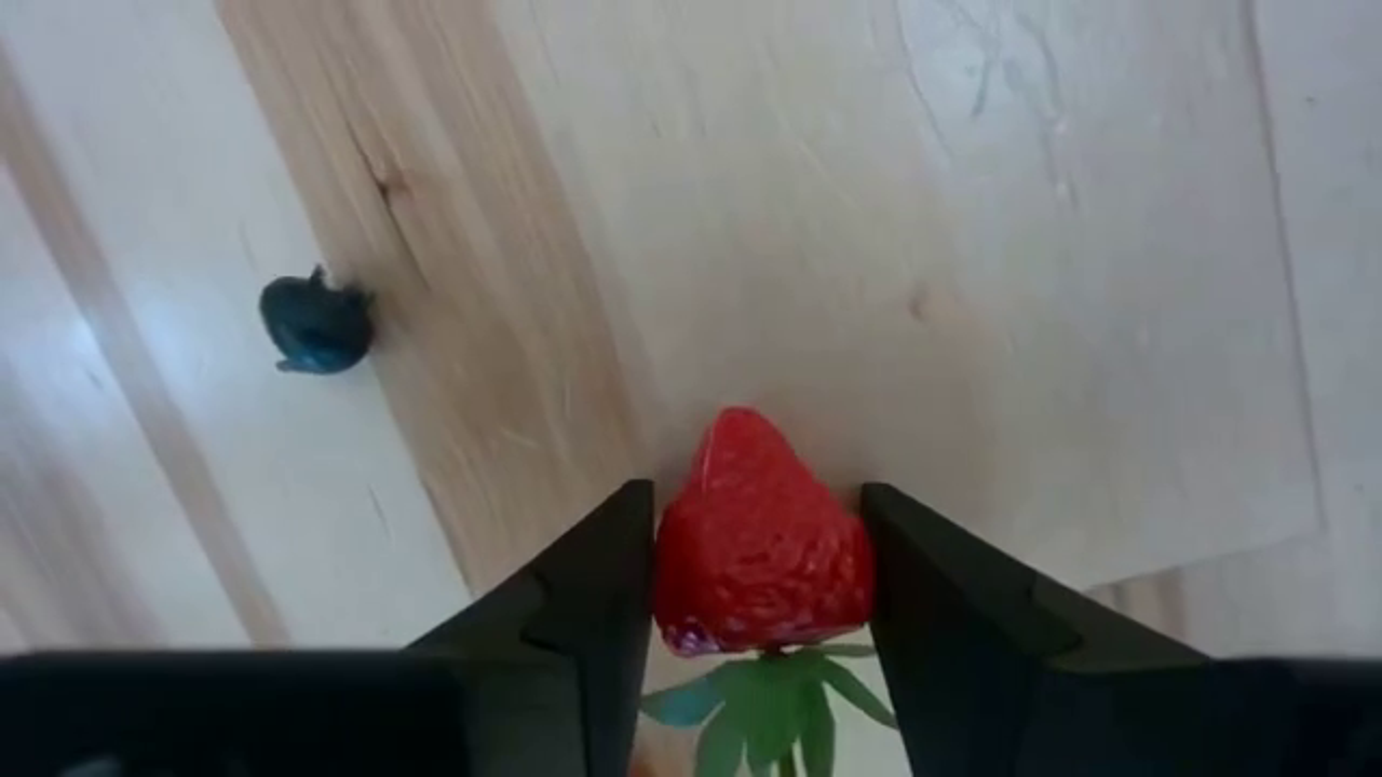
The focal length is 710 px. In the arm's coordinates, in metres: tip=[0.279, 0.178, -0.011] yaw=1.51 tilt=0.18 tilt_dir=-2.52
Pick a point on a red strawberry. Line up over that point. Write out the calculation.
Red strawberry: at (761, 555)
Where the gripper would land: (759, 510)
Offset right in the picture ≈ 0.000 m
Offset up in the picture ≈ 0.003 m
Picture right, in the arm's axes = (cos(yaw), sin(yaw)) = (cos(1.51), sin(1.51)) = (0.061, 0.998)
Picture up, in the arm's axes = (-sin(yaw), cos(yaw)) = (-0.998, 0.061)
Move = offset right · picture right + offset up · picture up = 0.000 · (0.061, 0.998) + 0.003 · (-0.998, 0.061) = (-0.003, 0.000) m
Target = tip + move = (0.279, 0.178) + (-0.003, 0.000) = (0.276, 0.178) m
Length of the move = √((-0.003)² + 0.000²) = 0.003 m
Already lined up (within 0.02 m)? 0.003 < 0.02, so yes
